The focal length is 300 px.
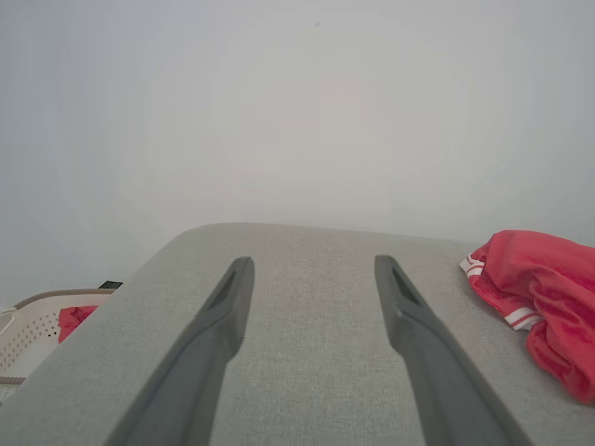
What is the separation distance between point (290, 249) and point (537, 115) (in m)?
0.570

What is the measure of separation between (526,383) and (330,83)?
1.913 ft

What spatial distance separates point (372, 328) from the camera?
0.317 metres

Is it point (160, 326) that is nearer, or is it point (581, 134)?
point (160, 326)

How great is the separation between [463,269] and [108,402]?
1.390 feet

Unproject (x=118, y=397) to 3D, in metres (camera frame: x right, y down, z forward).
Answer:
(-0.156, 0.151, 0.262)

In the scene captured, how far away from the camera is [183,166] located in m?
0.752

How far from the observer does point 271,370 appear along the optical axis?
27.8 centimetres

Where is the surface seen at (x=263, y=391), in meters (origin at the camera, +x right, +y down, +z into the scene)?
(-0.030, 0.147, 0.260)

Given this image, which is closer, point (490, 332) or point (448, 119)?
point (490, 332)

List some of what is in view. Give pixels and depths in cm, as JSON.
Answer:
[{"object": "garment", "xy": [592, 316], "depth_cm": 23.9}, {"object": "basket", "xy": [17, 335], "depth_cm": 67.3}]

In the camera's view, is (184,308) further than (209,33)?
No

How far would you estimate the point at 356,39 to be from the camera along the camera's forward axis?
1.900ft

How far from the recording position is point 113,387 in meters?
0.271

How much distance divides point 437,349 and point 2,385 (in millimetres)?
755

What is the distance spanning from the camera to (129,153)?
758mm

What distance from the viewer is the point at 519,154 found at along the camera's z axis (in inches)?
24.20

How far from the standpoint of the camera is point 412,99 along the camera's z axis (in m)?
0.606
